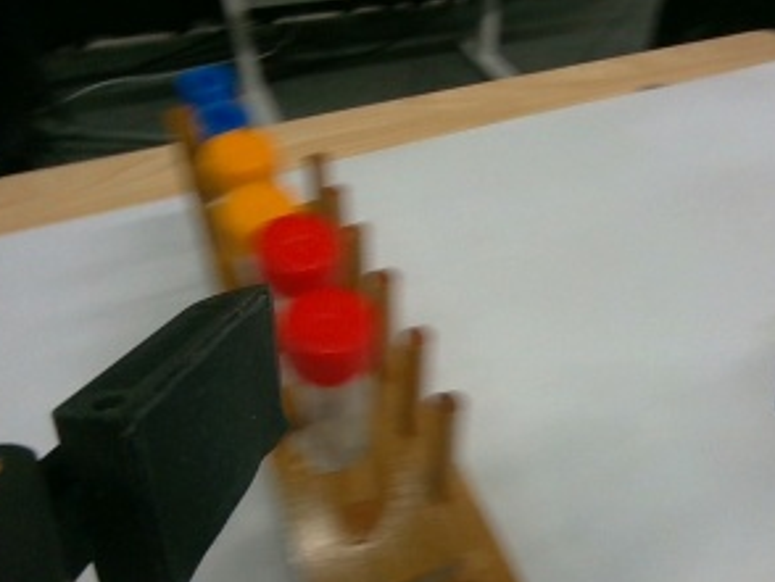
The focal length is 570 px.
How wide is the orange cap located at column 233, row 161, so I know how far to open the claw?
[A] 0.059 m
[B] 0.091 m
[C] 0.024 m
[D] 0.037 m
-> [C] 0.024 m
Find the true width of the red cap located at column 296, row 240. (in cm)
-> 1.8 cm
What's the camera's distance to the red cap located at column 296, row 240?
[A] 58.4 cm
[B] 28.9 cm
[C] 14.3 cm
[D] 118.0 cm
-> [C] 14.3 cm
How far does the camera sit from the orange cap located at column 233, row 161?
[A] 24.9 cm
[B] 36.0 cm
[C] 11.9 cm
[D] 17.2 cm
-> [D] 17.2 cm
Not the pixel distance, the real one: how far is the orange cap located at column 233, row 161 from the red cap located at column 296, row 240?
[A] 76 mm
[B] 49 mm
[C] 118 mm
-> [B] 49 mm
